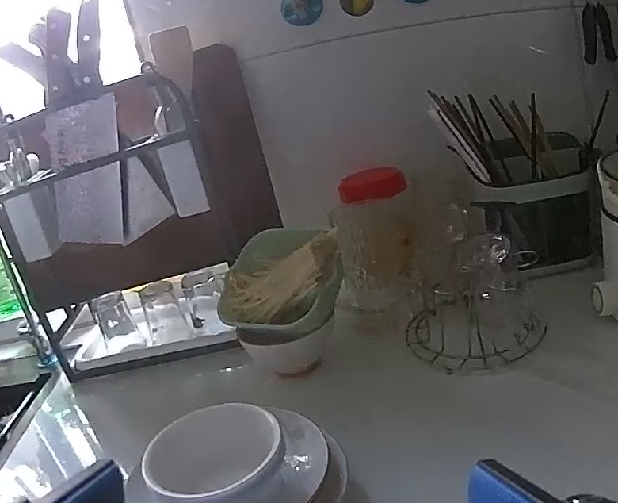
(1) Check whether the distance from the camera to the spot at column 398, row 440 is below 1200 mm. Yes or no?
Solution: Yes
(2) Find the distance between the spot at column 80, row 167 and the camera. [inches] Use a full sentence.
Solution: The estimated depth of the spot at column 80, row 167 from the camera is 26.2 in.
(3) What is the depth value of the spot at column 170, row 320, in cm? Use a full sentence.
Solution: The range from the camera to the spot at column 170, row 320 is 82.4 cm.
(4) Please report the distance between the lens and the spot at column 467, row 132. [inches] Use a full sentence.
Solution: The range from the camera to the spot at column 467, row 132 is 27.6 in.
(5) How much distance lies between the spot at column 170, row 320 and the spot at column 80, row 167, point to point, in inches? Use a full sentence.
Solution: In the real scene, the spot at column 170, row 320 and the spot at column 80, row 167 are separated by 10.6 in, point to point.
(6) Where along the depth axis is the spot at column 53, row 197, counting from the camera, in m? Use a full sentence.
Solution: Looking through the camera, the spot at column 53, row 197 is about 0.687 m away.
